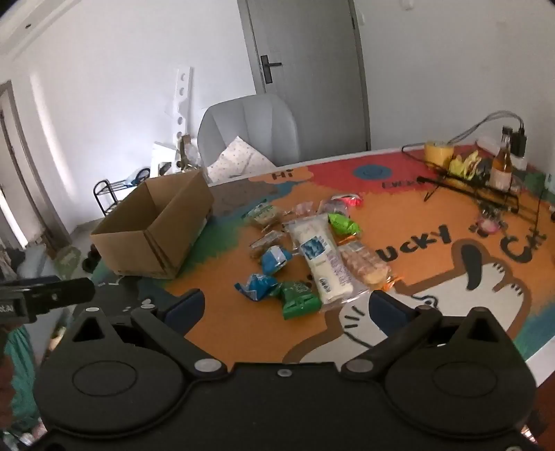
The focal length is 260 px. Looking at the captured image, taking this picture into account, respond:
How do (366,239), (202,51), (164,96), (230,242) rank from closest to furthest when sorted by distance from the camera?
(366,239) → (230,242) → (202,51) → (164,96)

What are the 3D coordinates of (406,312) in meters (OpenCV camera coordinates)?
(0.048, 0.033, 0.091)

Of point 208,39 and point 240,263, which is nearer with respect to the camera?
point 240,263

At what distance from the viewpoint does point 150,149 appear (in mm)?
1922

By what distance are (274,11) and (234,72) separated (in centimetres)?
59.4

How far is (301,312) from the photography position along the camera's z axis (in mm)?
279

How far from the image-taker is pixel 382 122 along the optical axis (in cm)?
172.8

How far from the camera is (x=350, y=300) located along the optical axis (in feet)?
0.98

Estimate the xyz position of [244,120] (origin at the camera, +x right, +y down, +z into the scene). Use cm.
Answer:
(-19.3, -52.0, 115.8)

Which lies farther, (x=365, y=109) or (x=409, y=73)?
(x=365, y=109)

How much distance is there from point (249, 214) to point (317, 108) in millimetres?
1742

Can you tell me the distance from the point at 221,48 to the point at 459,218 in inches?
76.81

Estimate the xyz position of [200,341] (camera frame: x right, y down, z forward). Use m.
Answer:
(-0.103, 0.137, 0.283)

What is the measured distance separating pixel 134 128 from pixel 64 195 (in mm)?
1250

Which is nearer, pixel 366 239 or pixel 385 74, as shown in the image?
pixel 366 239

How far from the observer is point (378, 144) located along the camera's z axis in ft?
6.25

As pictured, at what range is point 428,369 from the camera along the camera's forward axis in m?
0.05

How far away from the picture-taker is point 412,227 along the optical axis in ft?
1.27

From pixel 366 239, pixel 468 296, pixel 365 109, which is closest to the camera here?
pixel 468 296

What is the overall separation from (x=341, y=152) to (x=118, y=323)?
224.0 centimetres

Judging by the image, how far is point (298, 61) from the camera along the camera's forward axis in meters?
1.68

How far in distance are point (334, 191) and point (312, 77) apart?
164.7 cm

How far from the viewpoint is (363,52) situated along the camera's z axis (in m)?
1.62
